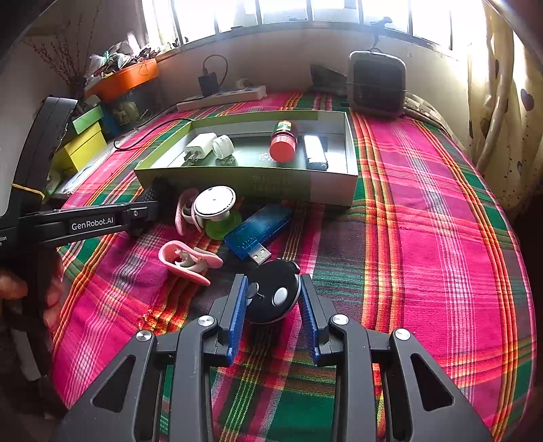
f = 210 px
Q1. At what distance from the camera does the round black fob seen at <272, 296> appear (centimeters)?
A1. Roughly 10.6 cm.

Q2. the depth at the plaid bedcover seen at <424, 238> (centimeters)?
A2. Roughly 14.2 cm.

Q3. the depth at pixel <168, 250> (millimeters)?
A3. Roughly 142 mm.

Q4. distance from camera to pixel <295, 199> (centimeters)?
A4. Roughly 18.3 cm.

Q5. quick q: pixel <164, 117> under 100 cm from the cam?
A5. Yes.

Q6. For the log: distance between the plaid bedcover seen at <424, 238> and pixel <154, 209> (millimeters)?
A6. Roughly 245 mm.

